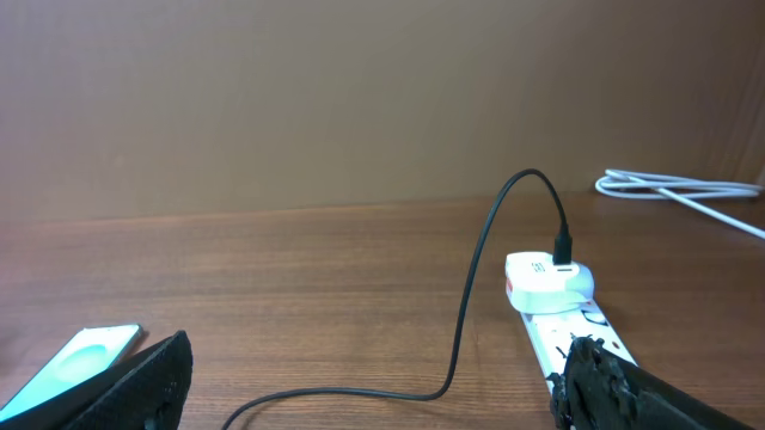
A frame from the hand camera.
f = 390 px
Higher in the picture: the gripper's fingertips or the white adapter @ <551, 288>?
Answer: The white adapter @ <551, 288>
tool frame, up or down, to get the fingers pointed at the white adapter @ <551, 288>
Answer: down
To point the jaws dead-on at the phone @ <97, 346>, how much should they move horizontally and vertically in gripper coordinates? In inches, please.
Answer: left 10.4 / down 7.5
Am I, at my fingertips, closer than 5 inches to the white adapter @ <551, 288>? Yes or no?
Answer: No
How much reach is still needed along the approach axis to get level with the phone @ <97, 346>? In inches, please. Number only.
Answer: 7.9
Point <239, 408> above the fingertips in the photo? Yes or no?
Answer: No
